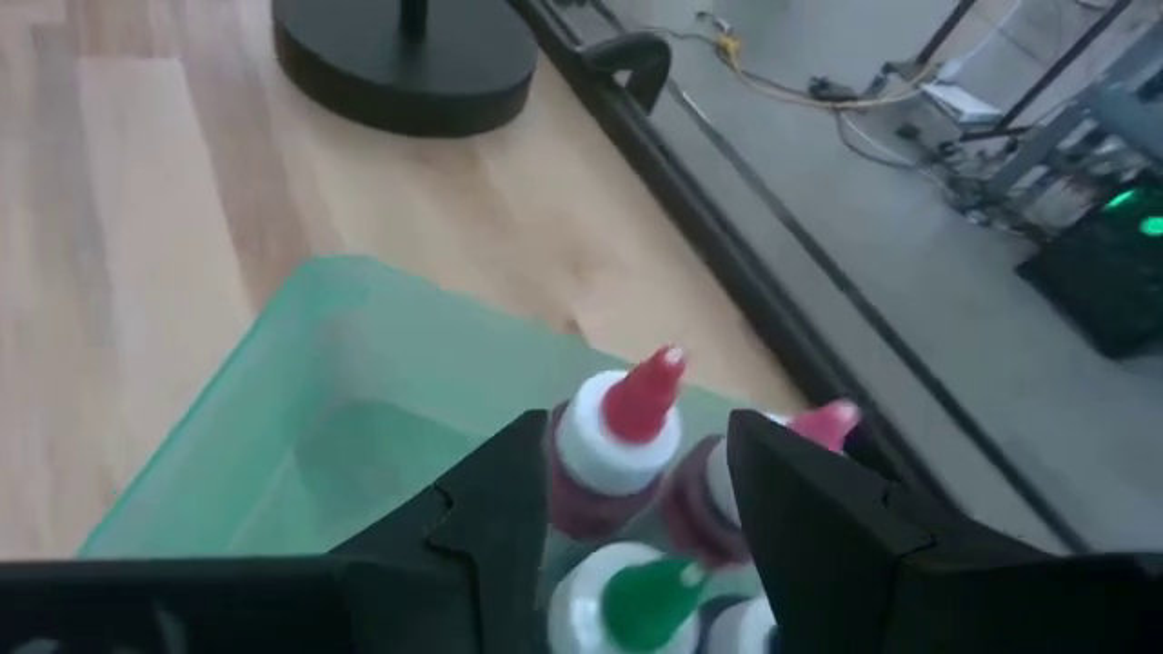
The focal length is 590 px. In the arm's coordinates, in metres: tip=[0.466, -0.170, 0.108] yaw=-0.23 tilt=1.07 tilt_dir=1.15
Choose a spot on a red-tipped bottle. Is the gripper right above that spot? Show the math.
Red-tipped bottle: at (609, 438)
Spot straight below the gripper: (560, 523)
Offset right in the image ≈ 0.004 m
Offset up in the image ≈ 0.012 m
Image right, in the arm's axes = (cos(yaw), sin(yaw)) = (cos(-0.23), sin(-0.23)) = (0.974, -0.228)
Image up, in the arm's axes = (-sin(yaw), cos(yaw)) = (0.228, 0.974)
Move = offset right × image right + offset up × image up = 0.004 × (0.974, -0.228) + 0.012 × (0.228, 0.974) = (0.007, 0.011) m
Target = tip + move = (0.466, -0.170) + (0.007, 0.011) = (0.473, -0.159) m
Distance to move = √(0.007² + 0.011²) = 0.013 m
Lined up (within 0.02 m)? 0.013 < 0.02, so yes
